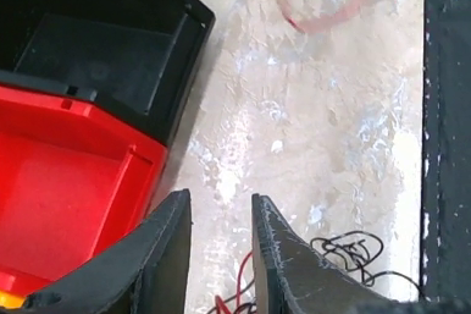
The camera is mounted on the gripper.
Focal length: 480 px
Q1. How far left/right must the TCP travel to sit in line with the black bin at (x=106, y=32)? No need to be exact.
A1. Left by 115 millimeters

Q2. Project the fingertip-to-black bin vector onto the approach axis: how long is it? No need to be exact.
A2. Approximately 267 millimeters

